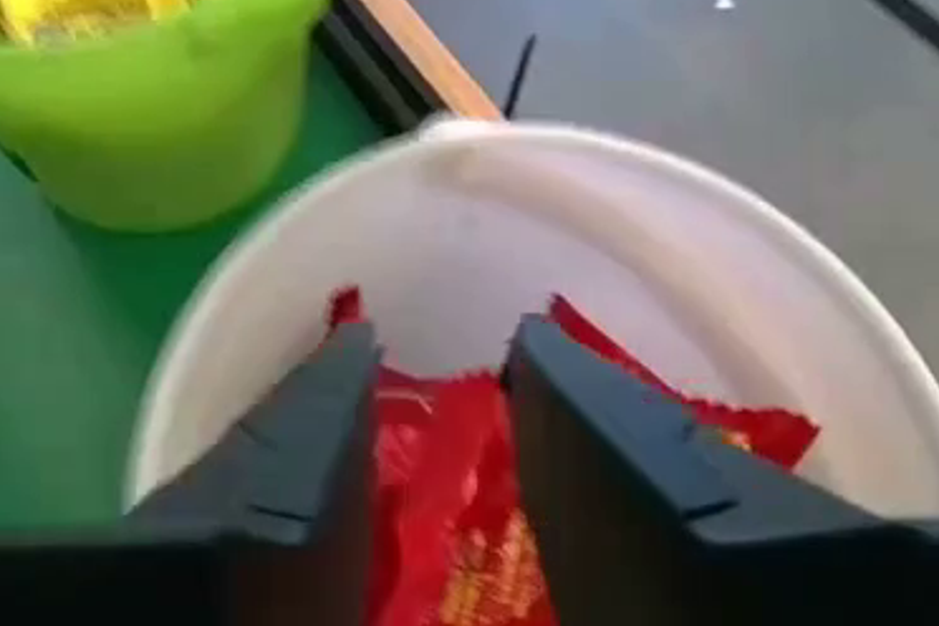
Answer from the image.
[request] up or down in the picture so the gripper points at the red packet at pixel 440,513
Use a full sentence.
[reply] Aiming the end effector at the red packet at pixel 440,513 requires, in the camera image, a move down.
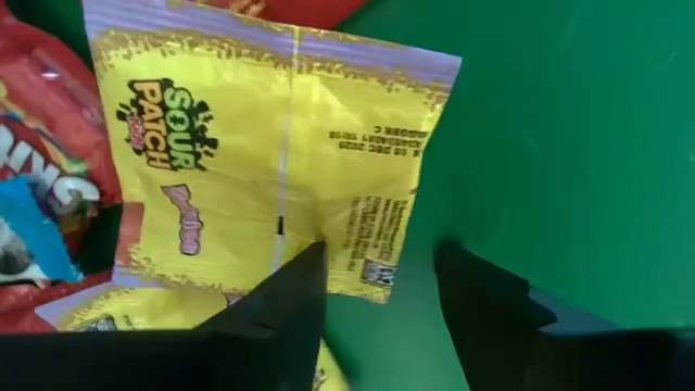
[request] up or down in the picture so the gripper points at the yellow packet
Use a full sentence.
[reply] Aiming the end effector at the yellow packet requires, in the camera image, a move up.
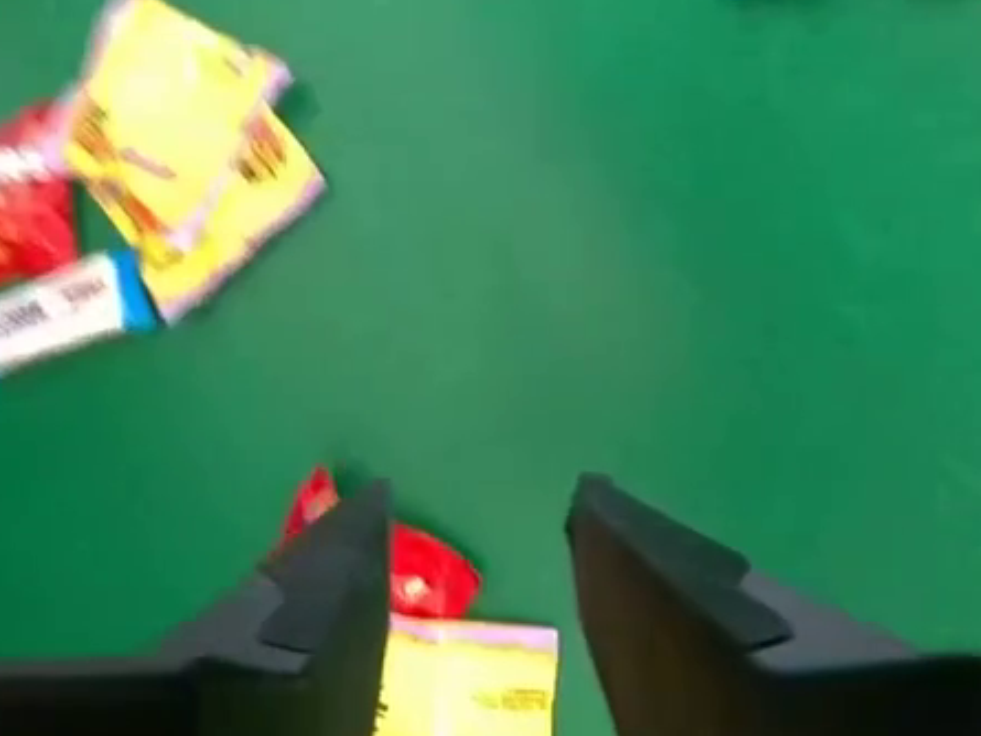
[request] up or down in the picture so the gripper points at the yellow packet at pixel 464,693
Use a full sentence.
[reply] Aiming the end effector at the yellow packet at pixel 464,693 requires, in the camera image, a move down.
